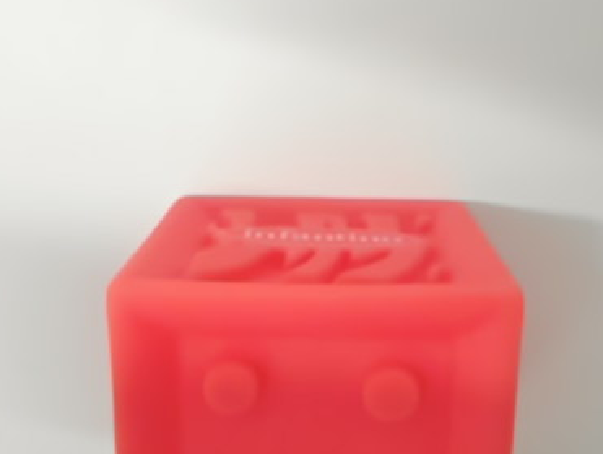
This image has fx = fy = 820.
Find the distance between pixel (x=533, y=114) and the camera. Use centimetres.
15.0 centimetres
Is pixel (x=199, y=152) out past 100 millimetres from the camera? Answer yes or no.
yes
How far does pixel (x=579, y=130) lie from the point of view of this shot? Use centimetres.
15.0 centimetres
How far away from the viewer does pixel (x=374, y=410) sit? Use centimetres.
10.9 centimetres
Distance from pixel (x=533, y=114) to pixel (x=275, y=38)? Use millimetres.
49 millimetres
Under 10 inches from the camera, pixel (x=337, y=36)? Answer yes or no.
yes
